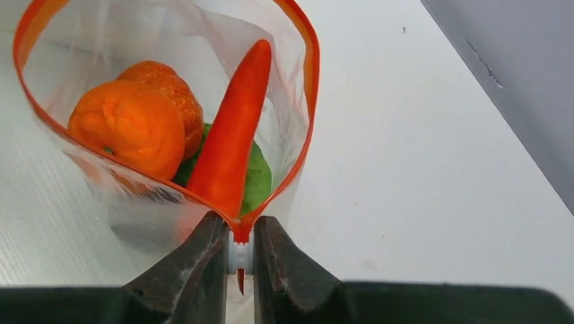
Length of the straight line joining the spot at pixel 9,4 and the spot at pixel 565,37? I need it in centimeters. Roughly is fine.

67

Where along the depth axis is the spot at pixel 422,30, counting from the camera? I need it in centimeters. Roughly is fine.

63

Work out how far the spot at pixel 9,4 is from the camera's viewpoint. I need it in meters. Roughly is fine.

0.33

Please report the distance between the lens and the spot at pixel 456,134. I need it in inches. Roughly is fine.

23

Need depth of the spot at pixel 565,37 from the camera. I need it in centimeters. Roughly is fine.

57

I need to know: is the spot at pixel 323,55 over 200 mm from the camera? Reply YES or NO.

YES.

